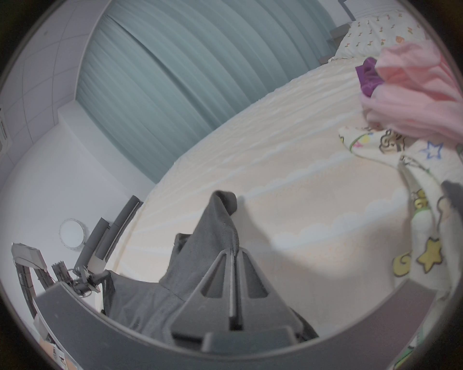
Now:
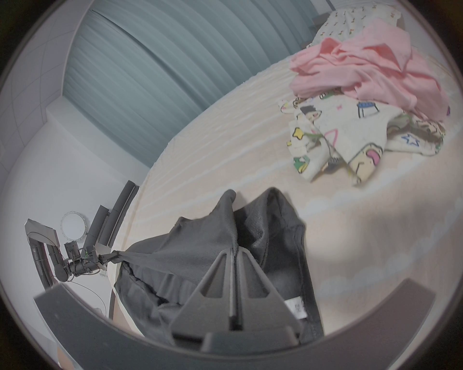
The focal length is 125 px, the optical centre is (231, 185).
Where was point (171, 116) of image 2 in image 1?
[180, 133]
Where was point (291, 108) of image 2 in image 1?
[374, 148]
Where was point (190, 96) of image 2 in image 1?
[200, 113]
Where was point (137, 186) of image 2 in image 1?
[141, 203]
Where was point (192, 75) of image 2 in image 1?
[203, 91]
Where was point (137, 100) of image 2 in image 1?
[146, 114]
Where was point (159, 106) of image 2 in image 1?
[168, 122]
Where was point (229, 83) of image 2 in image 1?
[242, 101]
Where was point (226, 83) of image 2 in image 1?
[239, 101]
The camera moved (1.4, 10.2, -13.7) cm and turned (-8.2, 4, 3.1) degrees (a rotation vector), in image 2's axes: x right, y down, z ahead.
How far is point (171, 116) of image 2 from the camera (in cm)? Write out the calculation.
Match in image 1: (180, 133)
Lens distortion: too large to triangulate
Estimated depth: about 140.9 cm
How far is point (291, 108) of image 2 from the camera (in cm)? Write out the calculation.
Match in image 1: (374, 148)
Lens distortion: too large to triangulate
Estimated depth: about 21.7 cm
